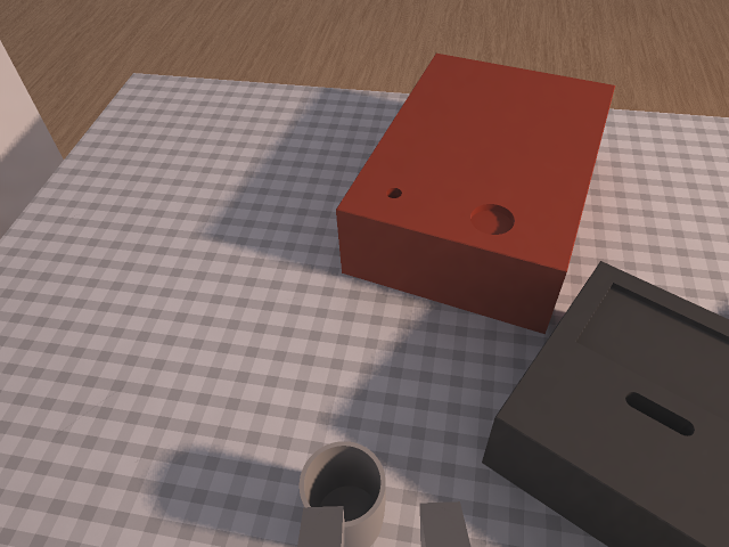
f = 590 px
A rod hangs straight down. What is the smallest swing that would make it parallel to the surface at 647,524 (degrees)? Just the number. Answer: 0
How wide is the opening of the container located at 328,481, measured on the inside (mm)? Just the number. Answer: 31
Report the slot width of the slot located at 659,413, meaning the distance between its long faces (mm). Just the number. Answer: 8
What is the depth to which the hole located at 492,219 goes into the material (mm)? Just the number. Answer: 5
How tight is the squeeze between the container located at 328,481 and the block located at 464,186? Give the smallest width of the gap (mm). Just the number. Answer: 118
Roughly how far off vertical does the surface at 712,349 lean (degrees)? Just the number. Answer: 90
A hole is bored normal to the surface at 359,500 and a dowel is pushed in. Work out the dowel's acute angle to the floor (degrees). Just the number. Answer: 90
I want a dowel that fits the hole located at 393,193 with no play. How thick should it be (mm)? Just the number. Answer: 9
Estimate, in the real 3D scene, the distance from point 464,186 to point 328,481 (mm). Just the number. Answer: 175
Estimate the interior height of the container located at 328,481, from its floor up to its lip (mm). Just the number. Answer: 41
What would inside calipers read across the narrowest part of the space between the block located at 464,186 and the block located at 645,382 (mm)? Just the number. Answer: 9
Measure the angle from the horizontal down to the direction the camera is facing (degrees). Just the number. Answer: 50
